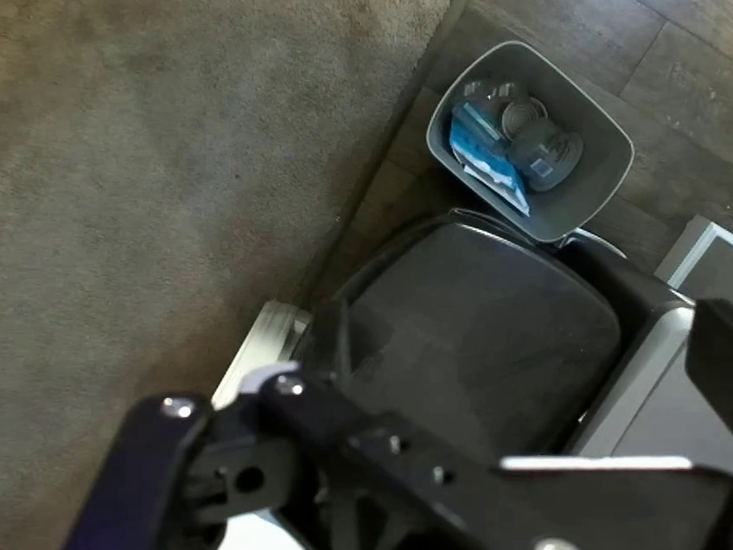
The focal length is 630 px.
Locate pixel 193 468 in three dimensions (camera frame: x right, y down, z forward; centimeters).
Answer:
(-2.6, 2.9, 9.8)

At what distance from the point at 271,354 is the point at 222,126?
42.5 cm

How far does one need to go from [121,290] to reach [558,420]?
94.2cm

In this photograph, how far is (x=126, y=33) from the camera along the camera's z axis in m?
1.130

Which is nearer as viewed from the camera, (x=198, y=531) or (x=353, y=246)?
(x=198, y=531)

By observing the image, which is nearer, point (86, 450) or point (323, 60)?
point (323, 60)

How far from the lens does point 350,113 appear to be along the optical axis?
1.140 meters

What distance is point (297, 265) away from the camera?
4.109 feet

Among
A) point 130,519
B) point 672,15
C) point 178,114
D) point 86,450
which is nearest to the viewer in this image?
point 130,519

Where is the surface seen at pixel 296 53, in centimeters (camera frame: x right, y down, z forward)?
(-12.2, -38.9, 111.5)

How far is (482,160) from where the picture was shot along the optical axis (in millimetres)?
893

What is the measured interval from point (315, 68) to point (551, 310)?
0.692 meters

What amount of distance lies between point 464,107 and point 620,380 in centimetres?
50.9

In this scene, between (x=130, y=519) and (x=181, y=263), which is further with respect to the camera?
(x=181, y=263)

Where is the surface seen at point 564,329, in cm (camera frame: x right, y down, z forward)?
(20.0, 5.5, 63.1)

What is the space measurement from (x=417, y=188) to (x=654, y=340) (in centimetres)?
64.2

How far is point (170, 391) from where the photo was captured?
1370mm

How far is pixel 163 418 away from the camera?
106 millimetres

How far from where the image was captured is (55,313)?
4.352ft

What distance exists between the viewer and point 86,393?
54.73 inches

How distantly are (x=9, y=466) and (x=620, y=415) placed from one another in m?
1.394

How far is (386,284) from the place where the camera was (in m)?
0.633

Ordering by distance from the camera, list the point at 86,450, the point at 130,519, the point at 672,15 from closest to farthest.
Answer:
the point at 130,519 < the point at 672,15 < the point at 86,450
